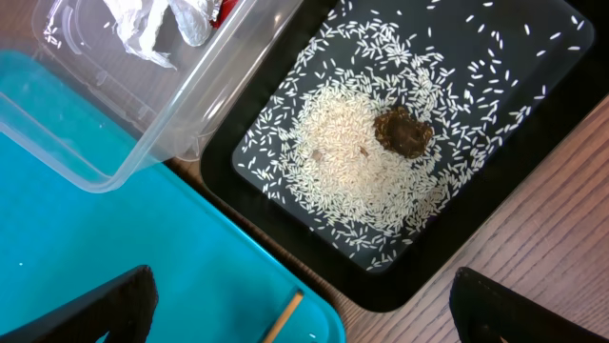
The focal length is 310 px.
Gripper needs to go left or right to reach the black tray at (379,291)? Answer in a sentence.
That's right.
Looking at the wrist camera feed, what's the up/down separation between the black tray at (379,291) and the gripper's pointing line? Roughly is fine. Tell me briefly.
Roughly 13 cm down.
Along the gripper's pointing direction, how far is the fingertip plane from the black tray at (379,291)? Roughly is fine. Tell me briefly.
Looks like 12 cm.
